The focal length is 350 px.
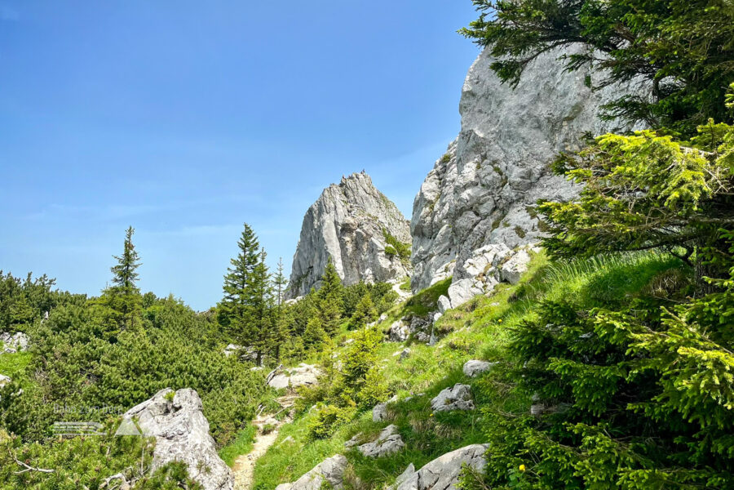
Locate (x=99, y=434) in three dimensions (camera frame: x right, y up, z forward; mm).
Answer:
(-7716, -5438, 9938)

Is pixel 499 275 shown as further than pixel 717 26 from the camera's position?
Yes

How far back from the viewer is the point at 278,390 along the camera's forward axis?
21672 mm

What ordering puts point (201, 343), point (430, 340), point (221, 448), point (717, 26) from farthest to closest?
point (201, 343) > point (430, 340) > point (221, 448) > point (717, 26)

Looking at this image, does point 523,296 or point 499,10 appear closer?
point 499,10

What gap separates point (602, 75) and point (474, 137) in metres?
14.4

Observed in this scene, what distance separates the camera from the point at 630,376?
335 cm

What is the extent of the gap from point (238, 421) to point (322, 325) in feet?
69.0

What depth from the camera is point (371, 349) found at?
1311 centimetres

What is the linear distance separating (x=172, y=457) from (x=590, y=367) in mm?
12561

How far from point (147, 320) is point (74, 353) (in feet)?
53.6

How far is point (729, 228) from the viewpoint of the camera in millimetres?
3910

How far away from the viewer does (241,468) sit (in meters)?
13.6

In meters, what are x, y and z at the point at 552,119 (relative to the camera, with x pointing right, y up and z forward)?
(19.73, 13.31, 36.69)

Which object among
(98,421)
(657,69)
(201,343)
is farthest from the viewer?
(201,343)

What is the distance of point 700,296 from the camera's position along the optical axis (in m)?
4.23

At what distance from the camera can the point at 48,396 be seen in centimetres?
1322

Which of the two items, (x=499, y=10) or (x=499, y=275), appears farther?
(x=499, y=275)

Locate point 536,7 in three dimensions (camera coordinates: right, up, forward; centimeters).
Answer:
(381, 534, 777)

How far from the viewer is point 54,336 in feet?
60.6

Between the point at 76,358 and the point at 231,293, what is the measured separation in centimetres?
2146

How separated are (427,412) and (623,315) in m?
6.43

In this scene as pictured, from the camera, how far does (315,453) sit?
10898 mm
